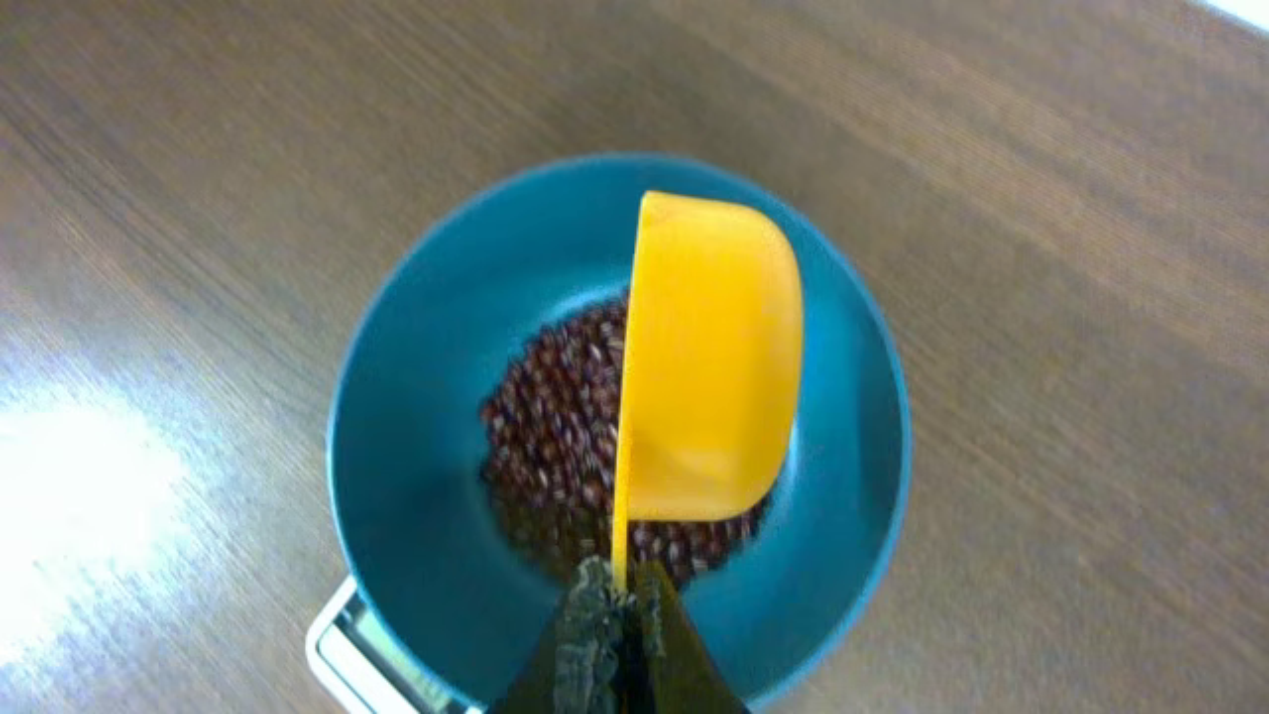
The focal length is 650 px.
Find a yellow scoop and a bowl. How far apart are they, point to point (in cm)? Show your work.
Yellow scoop: at (710, 373), depth ≈ 10.1 cm
Bowl: at (526, 254), depth ≈ 23.4 cm
Offset across the image ≈ 6.4 cm
Depth offset = 23.4 − 10.1 = 13.3 cm
Straight-line distance = √(offset across the image² + depth offset²) = √(6.4² + 13.3²) = 14.8 cm
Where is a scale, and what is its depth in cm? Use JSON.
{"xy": [367, 673], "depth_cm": 25.9}
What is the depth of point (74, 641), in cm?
29.6
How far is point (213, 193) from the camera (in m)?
0.345
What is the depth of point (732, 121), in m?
0.315
